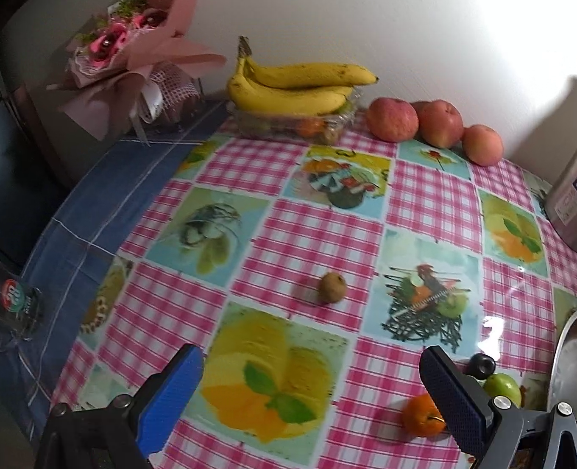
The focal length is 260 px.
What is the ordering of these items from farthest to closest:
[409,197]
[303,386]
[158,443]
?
[409,197] → [303,386] → [158,443]

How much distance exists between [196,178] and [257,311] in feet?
0.69

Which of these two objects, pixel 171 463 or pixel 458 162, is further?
pixel 458 162

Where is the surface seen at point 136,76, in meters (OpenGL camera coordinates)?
(-0.200, 0.213, -0.253)

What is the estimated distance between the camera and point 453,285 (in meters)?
0.22

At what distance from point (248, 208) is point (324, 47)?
31.3 cm

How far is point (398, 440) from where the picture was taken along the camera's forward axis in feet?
0.47

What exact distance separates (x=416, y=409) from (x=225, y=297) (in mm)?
191

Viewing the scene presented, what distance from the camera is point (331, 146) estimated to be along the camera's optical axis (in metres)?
0.36

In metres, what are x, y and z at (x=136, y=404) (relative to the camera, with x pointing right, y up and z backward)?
(-0.050, -0.051, -0.059)

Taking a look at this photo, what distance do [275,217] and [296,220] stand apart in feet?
0.08

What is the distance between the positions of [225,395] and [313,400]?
74mm

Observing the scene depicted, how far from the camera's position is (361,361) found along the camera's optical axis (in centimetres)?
19.0

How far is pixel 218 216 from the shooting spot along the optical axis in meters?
0.29

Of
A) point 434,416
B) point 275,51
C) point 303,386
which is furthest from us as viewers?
point 275,51

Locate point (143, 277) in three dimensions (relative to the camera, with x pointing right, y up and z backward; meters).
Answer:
(-0.163, -0.042, -0.255)

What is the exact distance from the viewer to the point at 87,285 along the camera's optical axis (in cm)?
25.7

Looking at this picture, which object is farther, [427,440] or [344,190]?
[344,190]

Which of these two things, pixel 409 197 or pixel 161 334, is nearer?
pixel 161 334

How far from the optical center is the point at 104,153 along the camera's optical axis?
450mm

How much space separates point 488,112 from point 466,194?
0.19 metres

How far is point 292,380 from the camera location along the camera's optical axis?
186 millimetres

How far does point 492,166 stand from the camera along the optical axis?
1.084 ft
